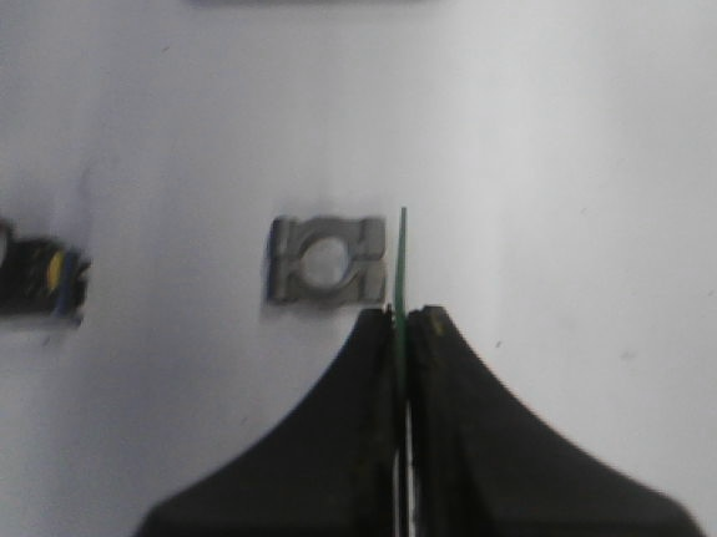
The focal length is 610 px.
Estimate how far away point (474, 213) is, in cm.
29.3
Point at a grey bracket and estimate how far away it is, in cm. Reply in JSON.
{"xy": [362, 284], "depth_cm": 27.0}
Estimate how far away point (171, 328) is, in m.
0.277
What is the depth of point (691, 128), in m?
0.307
